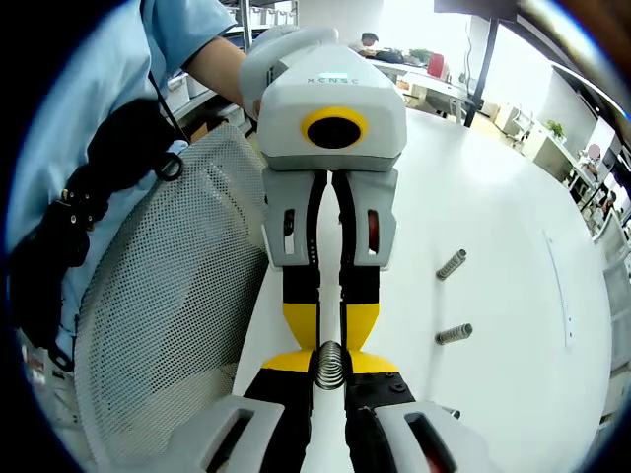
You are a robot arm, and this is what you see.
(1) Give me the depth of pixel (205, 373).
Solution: 7.4 in
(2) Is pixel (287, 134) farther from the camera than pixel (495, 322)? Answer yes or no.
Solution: no
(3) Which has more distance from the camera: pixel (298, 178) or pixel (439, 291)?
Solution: pixel (439, 291)
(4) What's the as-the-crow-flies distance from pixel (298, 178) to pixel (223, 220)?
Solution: 6.0 in
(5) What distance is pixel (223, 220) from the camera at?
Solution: 9.2 in
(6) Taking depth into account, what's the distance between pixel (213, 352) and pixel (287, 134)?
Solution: 9.6 in
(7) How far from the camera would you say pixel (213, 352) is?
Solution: 8.1 in
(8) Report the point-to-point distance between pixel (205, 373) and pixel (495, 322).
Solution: 15.1 in
